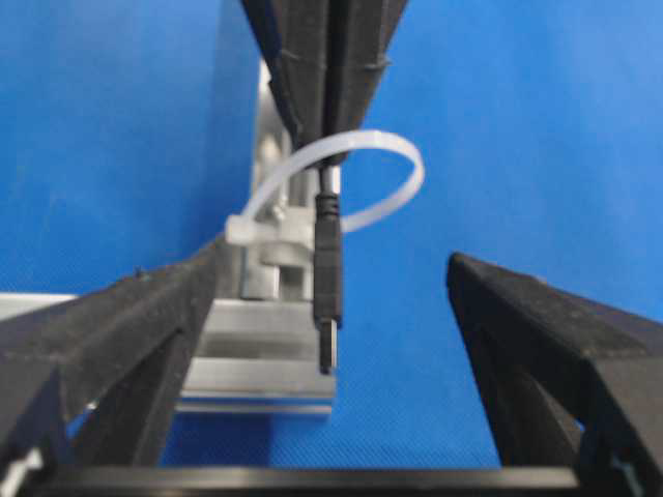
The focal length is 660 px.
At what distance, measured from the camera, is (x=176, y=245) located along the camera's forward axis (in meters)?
0.236

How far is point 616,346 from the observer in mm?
90

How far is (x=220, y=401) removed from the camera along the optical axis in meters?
0.190

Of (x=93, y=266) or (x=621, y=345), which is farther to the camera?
(x=93, y=266)

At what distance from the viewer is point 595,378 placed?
0.084m

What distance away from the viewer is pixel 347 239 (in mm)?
242

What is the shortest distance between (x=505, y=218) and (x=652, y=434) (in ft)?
0.605

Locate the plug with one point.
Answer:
(328, 271)

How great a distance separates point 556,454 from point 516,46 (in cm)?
22.5

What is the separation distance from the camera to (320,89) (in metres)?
0.154

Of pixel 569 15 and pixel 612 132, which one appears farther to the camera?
pixel 569 15

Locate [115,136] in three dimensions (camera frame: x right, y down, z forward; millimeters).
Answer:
(-79, -42, 255)

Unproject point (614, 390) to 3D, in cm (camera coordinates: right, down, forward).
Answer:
(3.6, 1.8, 8.0)

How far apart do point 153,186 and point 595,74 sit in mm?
195

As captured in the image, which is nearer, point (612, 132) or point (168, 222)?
point (168, 222)

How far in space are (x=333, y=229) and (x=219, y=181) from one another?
4.23 inches

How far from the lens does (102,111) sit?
0.853 ft

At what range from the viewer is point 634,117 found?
0.279m
